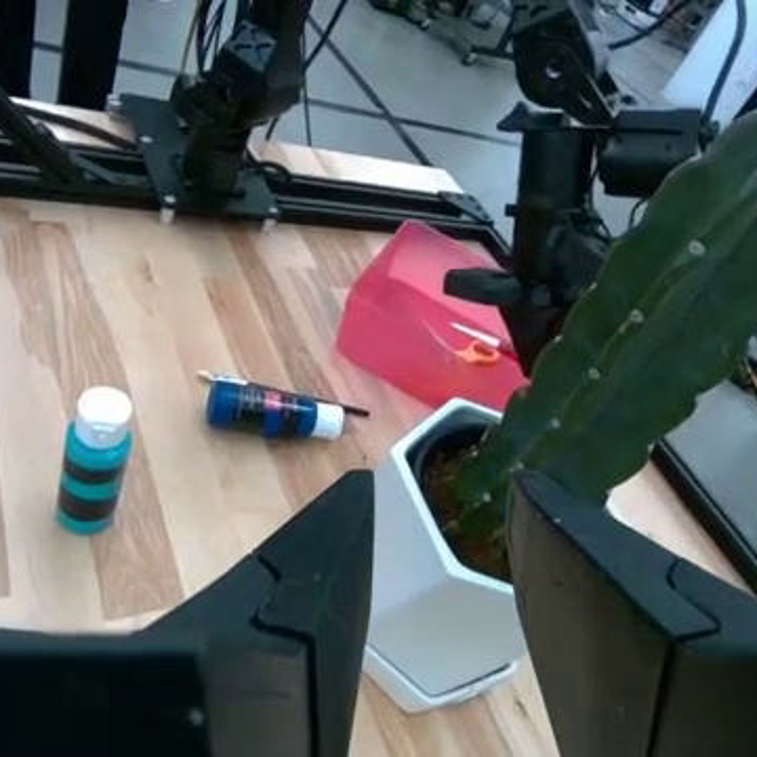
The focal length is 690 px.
For the fingers to line up with the paint bottle at pixel (x=99, y=427), the hand should shift 15.7 cm to the left.
The forward distance from the fingertips along the tool axis to the paint bottle at pixel (x=99, y=427) is 23.0 cm.
